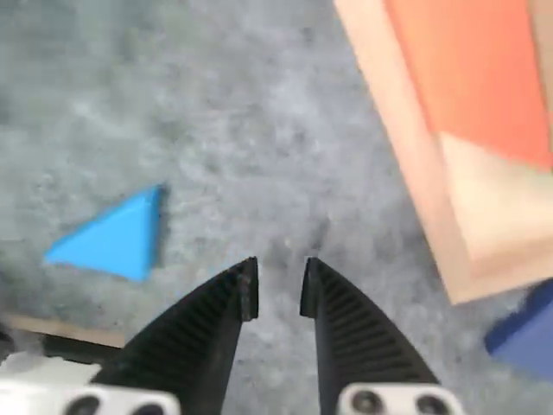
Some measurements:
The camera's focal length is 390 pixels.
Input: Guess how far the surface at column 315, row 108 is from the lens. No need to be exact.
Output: The camera is separated from the surface at column 315, row 108 by 11 centimetres.
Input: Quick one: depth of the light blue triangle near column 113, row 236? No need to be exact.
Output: The light blue triangle near column 113, row 236 has a depth from the camera of 13 centimetres.
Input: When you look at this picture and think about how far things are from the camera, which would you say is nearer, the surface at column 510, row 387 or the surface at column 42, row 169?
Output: Of the surface at column 510, row 387 and the surface at column 42, row 169, the lower depth value goes to the surface at column 42, row 169.
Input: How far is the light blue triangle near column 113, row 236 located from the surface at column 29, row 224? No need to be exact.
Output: A string stretched from the light blue triangle near column 113, row 236 to the surface at column 29, row 224 would measure 3 centimetres.
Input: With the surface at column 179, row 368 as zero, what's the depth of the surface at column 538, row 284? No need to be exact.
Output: The depth gap between the surface at column 179, row 368 and the farther surface at column 538, row 284 is 6 centimetres.
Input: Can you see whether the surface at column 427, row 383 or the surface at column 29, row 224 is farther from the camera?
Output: Of the surface at column 427, row 383 and the surface at column 29, row 224, the one farther from the camera is the surface at column 29, row 224.
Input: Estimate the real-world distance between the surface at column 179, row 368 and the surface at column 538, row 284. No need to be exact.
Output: Measured in 3D, the distance from the surface at column 179, row 368 to the surface at column 538, row 284 is 13 centimetres.
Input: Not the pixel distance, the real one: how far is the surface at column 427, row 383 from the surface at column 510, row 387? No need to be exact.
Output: The distance separating the surface at column 427, row 383 and the surface at column 510, row 387 is roughly 12 centimetres.
